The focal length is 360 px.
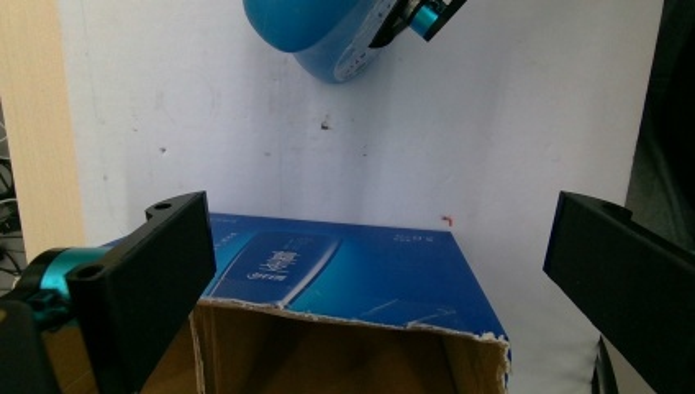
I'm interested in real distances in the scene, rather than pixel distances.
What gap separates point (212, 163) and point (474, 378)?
27.0 cm

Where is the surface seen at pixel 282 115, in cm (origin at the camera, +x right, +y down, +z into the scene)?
(-5.7, -7.1, 31.3)

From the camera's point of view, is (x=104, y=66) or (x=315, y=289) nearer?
(x=315, y=289)

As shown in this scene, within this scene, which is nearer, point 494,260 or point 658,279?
point 658,279

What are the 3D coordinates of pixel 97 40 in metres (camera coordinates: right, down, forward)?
(-0.225, -0.141, 0.318)

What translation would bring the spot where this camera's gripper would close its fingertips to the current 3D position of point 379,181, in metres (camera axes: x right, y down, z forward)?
(0.018, -0.021, 0.201)

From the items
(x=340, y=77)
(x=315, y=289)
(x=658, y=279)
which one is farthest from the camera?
(x=340, y=77)

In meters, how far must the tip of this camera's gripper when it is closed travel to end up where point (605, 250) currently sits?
0.059

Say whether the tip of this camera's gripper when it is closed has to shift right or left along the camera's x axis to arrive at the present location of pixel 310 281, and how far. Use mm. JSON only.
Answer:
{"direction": "left", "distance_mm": 30}

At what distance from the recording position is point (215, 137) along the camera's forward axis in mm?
323

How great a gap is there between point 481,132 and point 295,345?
0.782ft

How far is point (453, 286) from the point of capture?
205 millimetres

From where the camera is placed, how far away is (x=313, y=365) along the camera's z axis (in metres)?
0.282

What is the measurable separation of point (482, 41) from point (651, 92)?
0.786ft

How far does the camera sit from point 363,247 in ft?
0.865

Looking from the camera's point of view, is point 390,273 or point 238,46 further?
point 238,46

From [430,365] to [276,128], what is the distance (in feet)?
0.785

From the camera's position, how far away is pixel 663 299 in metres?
0.066

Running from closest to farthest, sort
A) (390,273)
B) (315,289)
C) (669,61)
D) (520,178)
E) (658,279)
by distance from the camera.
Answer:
1. (658,279)
2. (315,289)
3. (390,273)
4. (520,178)
5. (669,61)

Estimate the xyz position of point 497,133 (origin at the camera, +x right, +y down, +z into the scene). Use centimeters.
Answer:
(12.5, -5.3, 29.7)

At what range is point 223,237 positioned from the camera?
26.5cm

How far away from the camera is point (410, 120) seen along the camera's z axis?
0.991 ft

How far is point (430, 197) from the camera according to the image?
12.31 inches

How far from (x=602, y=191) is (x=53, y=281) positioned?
35.5 cm

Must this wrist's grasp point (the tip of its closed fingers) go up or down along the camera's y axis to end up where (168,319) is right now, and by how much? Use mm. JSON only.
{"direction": "down", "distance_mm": 20}

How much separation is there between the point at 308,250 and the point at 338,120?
0.121 meters

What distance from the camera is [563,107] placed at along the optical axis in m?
0.288
